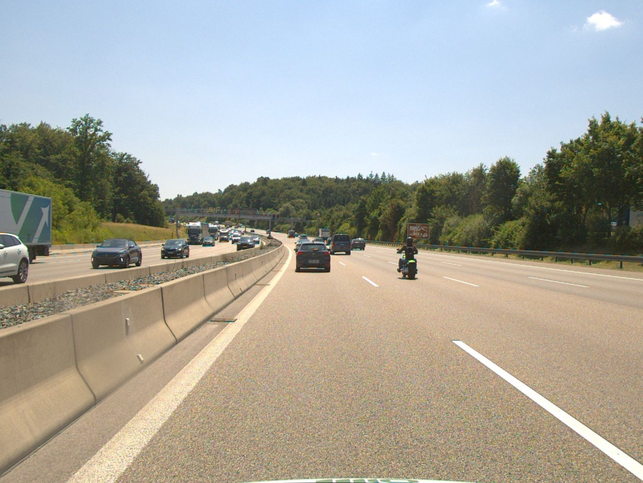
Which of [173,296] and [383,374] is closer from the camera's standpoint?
[383,374]

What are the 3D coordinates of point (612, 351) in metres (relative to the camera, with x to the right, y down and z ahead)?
(4.08, 1.46, 9.03)

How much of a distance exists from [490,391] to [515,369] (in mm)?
1240

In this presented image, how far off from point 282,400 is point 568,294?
45.9 feet

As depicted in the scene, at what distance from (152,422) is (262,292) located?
43.9ft

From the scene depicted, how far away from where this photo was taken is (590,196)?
56.8 metres

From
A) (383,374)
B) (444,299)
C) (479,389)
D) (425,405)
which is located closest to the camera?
(425,405)

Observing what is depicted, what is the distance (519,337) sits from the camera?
10.3 metres

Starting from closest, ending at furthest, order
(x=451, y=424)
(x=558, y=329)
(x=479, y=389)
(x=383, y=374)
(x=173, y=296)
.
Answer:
(x=451, y=424) → (x=479, y=389) → (x=383, y=374) → (x=173, y=296) → (x=558, y=329)

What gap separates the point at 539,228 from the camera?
65.1 meters

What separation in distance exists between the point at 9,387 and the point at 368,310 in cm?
1013

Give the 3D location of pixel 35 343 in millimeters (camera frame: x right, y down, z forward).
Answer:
(-2214, 754, 5061)

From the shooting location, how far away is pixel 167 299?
31.6ft

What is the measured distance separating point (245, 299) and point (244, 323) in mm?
4611

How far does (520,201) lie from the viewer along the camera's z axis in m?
74.5

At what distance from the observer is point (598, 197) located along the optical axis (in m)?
63.2

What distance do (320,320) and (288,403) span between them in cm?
627

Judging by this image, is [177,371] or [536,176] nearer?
[177,371]

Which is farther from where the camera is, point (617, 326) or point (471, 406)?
point (617, 326)

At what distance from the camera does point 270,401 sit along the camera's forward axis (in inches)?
243

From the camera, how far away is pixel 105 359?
661 cm

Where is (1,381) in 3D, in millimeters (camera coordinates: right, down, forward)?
(-2224, 926, 4548)

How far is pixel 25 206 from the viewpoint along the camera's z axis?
38160 mm
